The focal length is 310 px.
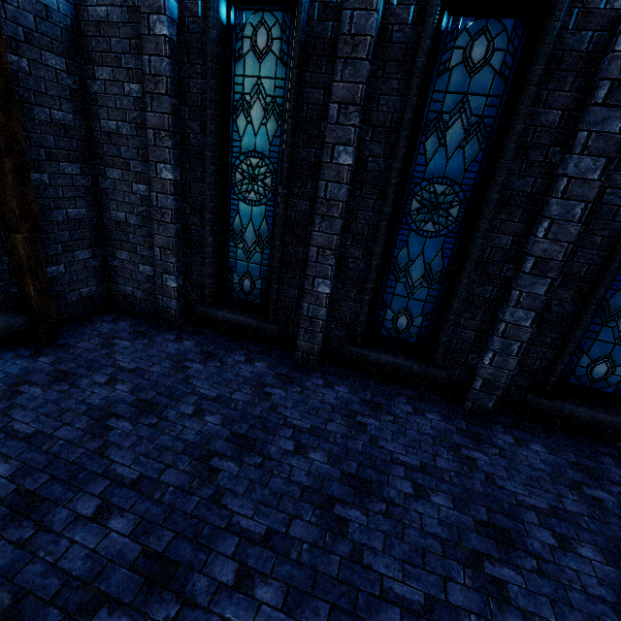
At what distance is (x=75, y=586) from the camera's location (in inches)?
96.4

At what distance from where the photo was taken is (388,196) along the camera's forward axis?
14.8 ft

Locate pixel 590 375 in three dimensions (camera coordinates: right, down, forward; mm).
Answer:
(4385, 1011, 4863)

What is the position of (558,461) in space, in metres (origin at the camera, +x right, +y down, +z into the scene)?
(3.52, 2.14, 4.41)

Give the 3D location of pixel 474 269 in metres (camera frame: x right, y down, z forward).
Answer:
(2.44, -0.61, 4.61)

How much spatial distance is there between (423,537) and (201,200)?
5.77 metres

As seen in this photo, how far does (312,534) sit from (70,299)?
19.3 ft

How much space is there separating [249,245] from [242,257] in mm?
293

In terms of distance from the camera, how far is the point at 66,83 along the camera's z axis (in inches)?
195

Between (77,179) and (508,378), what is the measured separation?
26.0 feet

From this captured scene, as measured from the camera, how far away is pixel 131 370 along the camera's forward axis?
16.2ft

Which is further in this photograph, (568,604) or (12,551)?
(568,604)

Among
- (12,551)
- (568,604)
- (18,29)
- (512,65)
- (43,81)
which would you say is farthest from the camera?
(43,81)

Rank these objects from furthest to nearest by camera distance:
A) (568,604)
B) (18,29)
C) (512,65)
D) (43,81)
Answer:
(43,81) > (18,29) > (512,65) > (568,604)

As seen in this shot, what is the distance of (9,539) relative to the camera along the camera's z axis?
8.78ft

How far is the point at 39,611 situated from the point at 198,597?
1.12 metres

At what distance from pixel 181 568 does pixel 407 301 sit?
4.49 meters

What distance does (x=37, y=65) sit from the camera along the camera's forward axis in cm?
454

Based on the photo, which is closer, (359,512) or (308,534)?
(308,534)

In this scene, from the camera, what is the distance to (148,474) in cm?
338

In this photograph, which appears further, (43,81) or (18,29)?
(43,81)

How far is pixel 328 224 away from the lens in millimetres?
4742

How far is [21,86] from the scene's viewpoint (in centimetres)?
443
